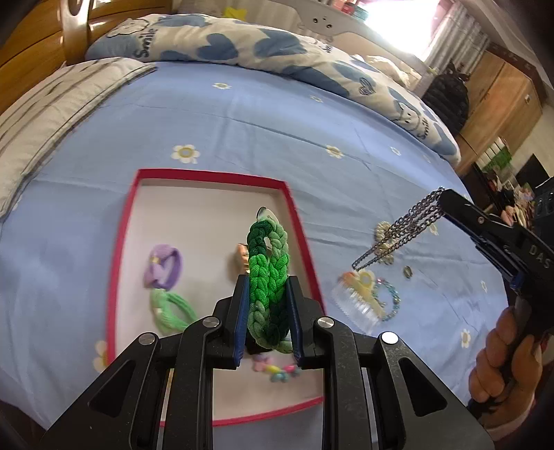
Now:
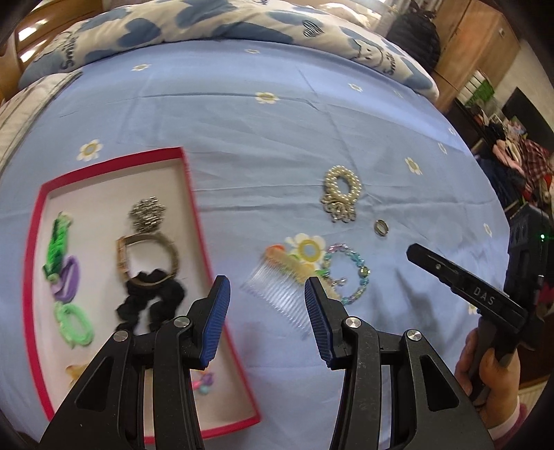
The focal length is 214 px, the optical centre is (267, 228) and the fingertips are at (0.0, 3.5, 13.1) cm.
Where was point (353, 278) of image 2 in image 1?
[390, 303]
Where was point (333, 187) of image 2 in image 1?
[381, 237]
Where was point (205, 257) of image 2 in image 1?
[314, 274]
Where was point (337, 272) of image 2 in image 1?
[381, 297]
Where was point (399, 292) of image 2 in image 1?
[414, 319]
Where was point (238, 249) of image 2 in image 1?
[323, 271]
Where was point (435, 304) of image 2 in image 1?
[437, 333]
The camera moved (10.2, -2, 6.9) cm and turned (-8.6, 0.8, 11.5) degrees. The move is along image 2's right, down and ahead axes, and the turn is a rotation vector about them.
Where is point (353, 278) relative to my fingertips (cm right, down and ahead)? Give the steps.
In image 1: (390, 303)
Lens distortion: too large to triangulate
Estimated depth ≈ 21.4 cm
Right of the camera ≈ 9.3 cm
Down from the camera ≈ 5.5 cm
Offset = (right, down, depth) − fingertips = (9.3, 5.5, 21.4) − (0.0, 3.5, 13.1) = (9.3, 2.0, 8.3) cm
Would closing now pinch that exact spot? no
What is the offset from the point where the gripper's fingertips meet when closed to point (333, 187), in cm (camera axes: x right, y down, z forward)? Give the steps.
In image 1: (381, 237)
Lens distortion: too large to triangulate
Estimated depth ≈ 26.3 cm
Right of the camera ≈ 8.6 cm
Down from the camera ≈ -5.2 cm
Offset = (right, down, depth) − fingertips = (8.6, -5.2, 26.3) − (0.0, 3.5, 13.1) = (8.6, -8.7, 13.2) cm
Would closing now pinch that exact spot? no
